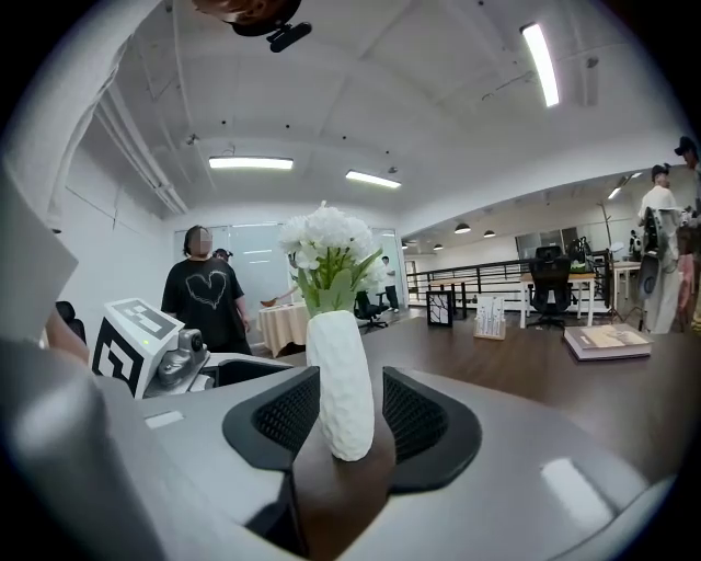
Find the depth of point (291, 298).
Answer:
About 9.9 ft.
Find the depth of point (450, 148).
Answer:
About 8.8 ft.
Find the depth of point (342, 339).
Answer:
About 0.5 ft.
